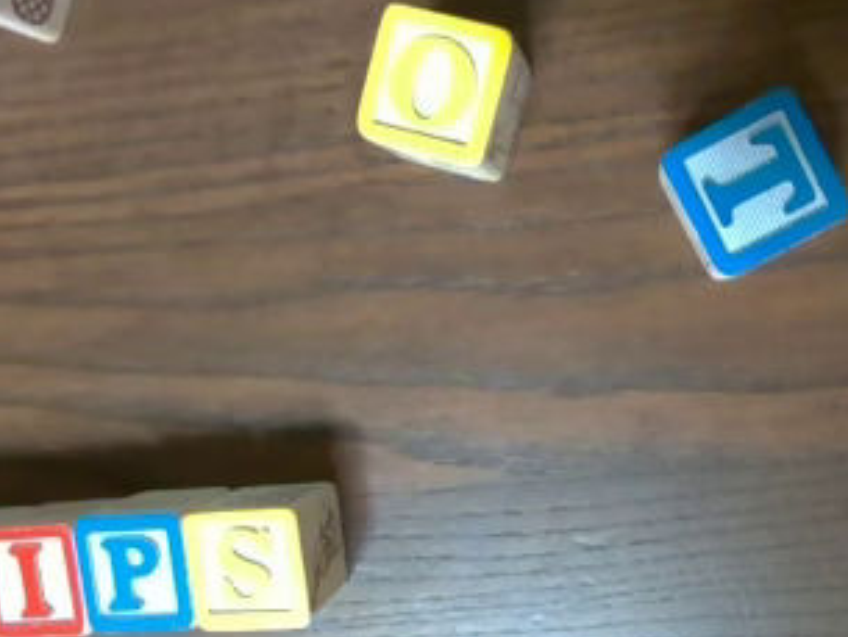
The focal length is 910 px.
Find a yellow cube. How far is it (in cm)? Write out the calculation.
Pixel: (449, 82)
Endpoints: (427, 162), (464, 20)
Size in pixels = sqrt((464 - 427)^2 + (162 - 20)^2) = 147 px
Physical size: about 3.1 cm
Distance from the camera = focal length * physical size / size in pixels = 910 * 3.1 / 147 = 19.2 cm
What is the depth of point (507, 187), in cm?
22.8
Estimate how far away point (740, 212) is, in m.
0.189
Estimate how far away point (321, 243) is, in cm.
23.8
